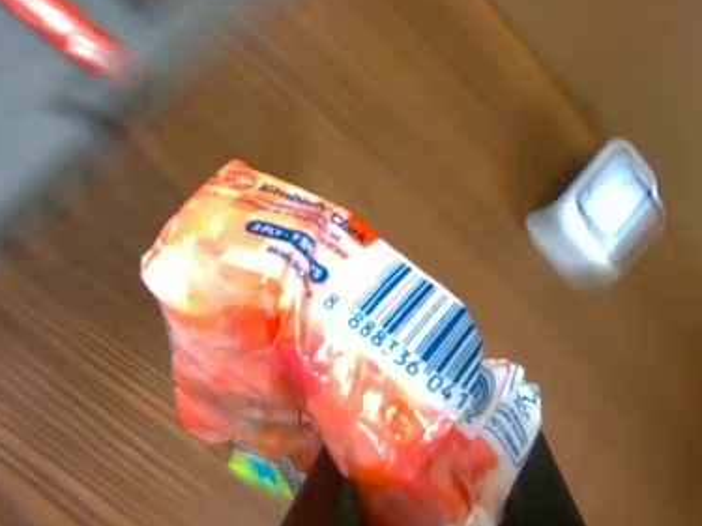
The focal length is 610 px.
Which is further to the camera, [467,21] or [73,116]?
[467,21]

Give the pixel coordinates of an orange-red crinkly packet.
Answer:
(309, 341)

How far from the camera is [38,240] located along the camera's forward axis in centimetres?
47.4

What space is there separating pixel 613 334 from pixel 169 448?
49.4cm

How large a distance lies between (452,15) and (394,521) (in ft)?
2.105

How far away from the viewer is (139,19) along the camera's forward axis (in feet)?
1.670

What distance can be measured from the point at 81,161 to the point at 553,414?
0.515 metres

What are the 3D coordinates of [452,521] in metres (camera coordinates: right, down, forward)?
(0.012, 0.031, 0.072)

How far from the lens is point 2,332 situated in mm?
463

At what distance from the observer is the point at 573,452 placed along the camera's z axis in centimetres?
65.7

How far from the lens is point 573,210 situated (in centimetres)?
61.3

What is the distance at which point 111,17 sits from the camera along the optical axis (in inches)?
19.69

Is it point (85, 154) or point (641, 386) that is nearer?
point (85, 154)

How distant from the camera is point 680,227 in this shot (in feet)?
2.340

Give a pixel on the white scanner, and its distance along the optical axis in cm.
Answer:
(598, 212), 61.6 cm

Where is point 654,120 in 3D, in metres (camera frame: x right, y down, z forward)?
(0.328, -0.154, 0.613)

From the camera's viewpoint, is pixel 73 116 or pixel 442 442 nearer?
pixel 442 442

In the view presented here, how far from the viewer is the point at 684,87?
1.821 ft

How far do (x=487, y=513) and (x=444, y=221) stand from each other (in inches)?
21.82
